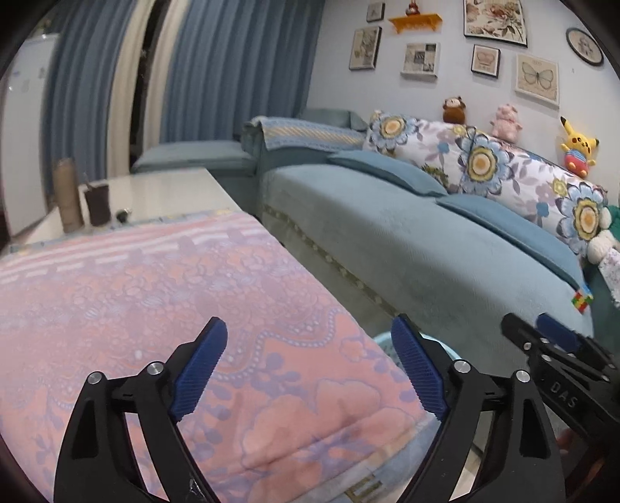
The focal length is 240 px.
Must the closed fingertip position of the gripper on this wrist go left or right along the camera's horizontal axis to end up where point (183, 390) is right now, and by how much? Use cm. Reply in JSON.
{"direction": "left", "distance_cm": 4.1}

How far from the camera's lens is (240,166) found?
124.2cm

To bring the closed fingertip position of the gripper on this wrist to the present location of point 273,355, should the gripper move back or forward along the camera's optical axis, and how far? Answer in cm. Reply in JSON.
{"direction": "forward", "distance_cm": 10.3}

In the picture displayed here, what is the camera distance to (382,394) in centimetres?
20.5

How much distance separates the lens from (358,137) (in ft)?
4.503

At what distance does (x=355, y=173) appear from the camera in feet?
3.410

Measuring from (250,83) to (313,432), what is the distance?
8.253ft

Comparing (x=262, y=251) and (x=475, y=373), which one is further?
(x=262, y=251)

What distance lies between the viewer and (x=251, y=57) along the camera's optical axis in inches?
64.97

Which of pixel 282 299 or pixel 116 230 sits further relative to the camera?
pixel 116 230

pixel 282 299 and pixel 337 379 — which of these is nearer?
pixel 337 379

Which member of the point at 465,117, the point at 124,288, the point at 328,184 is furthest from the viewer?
the point at 465,117

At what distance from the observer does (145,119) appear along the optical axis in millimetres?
1486

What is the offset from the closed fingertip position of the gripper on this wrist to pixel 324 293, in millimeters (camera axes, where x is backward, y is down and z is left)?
(-209, 18, -22)

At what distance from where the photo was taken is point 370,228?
650 millimetres

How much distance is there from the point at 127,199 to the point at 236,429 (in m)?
0.751

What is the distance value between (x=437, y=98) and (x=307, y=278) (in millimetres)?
1521

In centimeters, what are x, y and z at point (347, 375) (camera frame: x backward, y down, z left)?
(-22.2, 12.3, -3.9)

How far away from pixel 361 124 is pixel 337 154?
682 millimetres

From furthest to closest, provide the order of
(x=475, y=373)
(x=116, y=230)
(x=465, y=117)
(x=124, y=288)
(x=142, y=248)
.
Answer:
1. (x=465, y=117)
2. (x=116, y=230)
3. (x=142, y=248)
4. (x=124, y=288)
5. (x=475, y=373)

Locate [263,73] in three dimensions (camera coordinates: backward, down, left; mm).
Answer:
(-1816, -1806, 458)

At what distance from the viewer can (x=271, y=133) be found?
42.33 inches

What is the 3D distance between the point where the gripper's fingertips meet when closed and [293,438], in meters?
0.122

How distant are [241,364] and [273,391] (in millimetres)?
44

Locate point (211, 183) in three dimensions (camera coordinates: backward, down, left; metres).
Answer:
(-0.807, -0.273, 0.364)

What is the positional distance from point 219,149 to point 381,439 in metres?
1.643

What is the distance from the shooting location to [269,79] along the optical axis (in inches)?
73.49
